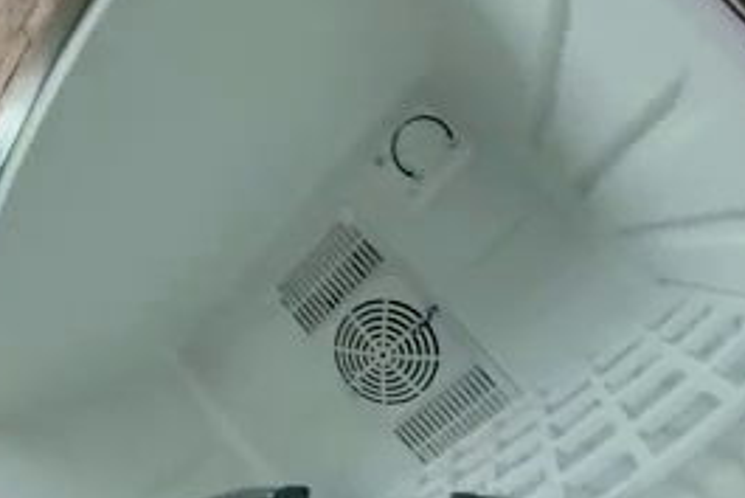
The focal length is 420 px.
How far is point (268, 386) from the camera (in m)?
0.35
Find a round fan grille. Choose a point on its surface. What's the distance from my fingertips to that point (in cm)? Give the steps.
Where the fingertips would meet: pixel (357, 486), depth: about 10.7 cm
Round fan grille: pixel (389, 353), depth: about 31.3 cm
Ahead = object depth - fingertip depth = 31.3 - 10.7 = 20.6 cm
Right of the fingertips: about 1.1 cm
Down from the fingertips: about -0.3 cm
Straight-line distance = sqrt(ahead^2 + right^2 + down^2) = sqrt(20.6^2 + 1.1^2 + (-0.3)^2) = 20.6 cm
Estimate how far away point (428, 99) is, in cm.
28.6
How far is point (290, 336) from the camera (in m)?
0.34
